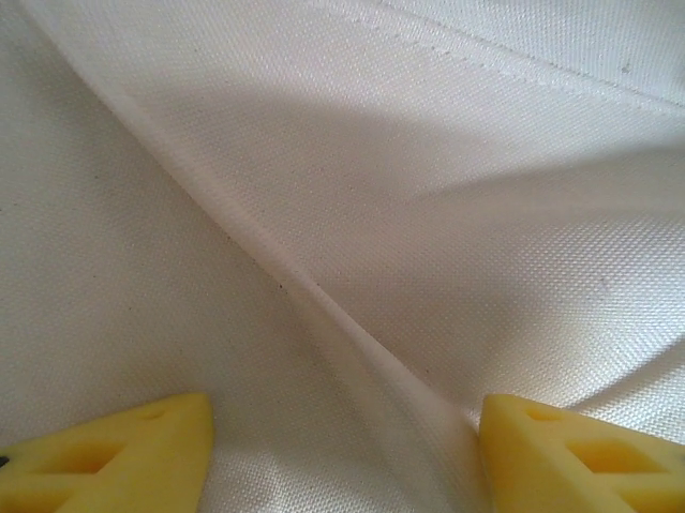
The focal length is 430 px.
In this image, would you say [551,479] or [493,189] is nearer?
[551,479]

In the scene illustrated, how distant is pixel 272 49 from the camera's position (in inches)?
3.76

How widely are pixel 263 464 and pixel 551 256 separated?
0.080 metres

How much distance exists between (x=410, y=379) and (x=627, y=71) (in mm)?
93

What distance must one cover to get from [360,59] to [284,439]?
0.287 feet

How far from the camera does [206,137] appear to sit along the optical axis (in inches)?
3.72

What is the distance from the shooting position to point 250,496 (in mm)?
87

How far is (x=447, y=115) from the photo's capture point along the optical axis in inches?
4.04

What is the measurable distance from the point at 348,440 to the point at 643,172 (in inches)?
3.85

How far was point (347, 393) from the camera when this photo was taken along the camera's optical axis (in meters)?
0.092

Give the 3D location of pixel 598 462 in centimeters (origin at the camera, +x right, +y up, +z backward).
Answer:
(4.4, -3.6, -7.2)

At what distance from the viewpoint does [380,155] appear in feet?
0.330

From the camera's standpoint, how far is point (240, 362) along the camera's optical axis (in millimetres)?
91

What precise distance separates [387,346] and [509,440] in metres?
0.030

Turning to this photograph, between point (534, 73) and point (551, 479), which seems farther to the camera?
point (534, 73)

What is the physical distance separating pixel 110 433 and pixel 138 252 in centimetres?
3.8

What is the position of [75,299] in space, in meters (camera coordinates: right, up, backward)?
(-0.057, -0.009, -0.089)

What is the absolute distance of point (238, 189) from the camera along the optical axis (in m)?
0.095

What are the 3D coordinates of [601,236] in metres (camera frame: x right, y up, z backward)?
(0.062, 0.005, -0.100)

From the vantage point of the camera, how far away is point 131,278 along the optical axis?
9.2 cm
